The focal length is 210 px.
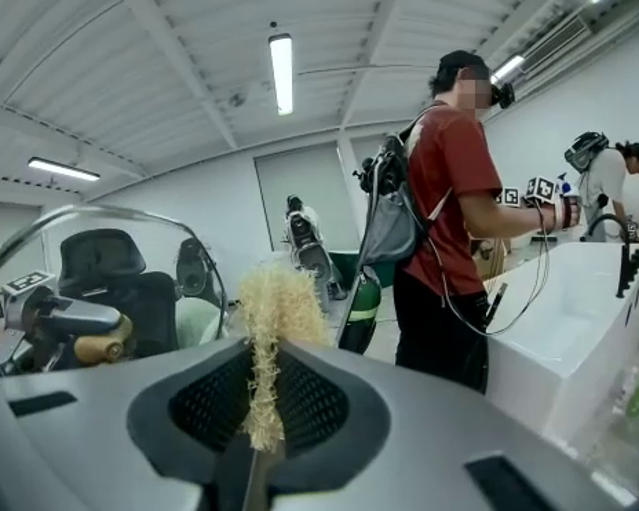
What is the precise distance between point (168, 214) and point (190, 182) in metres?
0.733

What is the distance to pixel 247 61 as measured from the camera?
150.5 centimetres

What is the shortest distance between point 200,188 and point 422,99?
4.312 m

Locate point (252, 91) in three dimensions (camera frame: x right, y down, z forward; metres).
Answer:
(-0.646, -1.791, 1.784)

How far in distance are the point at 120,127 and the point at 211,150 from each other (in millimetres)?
1565

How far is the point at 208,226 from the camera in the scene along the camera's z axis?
10.671 ft

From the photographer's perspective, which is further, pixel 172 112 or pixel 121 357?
pixel 172 112

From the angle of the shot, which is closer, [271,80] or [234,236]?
[271,80]

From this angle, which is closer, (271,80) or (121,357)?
(121,357)

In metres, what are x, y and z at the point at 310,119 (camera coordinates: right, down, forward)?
(-0.063, -2.300, 3.126)

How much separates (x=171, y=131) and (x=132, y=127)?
22.40 inches

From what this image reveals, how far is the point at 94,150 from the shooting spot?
5.253 feet

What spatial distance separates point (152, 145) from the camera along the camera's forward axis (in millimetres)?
2277

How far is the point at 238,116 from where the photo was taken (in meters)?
2.448

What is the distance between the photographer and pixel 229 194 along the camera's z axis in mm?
3279

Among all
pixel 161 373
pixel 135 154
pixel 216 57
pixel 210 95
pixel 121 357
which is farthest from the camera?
pixel 135 154

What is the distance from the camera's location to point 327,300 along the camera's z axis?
269.7cm

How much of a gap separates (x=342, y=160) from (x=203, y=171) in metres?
2.549

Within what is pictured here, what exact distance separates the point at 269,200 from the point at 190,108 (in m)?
1.942

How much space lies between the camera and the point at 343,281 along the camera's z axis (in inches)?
128.53

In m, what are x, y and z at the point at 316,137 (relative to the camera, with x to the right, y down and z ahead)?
(0.010, -2.125, 3.438)

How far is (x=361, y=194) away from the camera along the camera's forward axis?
3.603 m

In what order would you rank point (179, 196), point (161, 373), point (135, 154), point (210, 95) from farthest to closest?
point (179, 196)
point (135, 154)
point (210, 95)
point (161, 373)
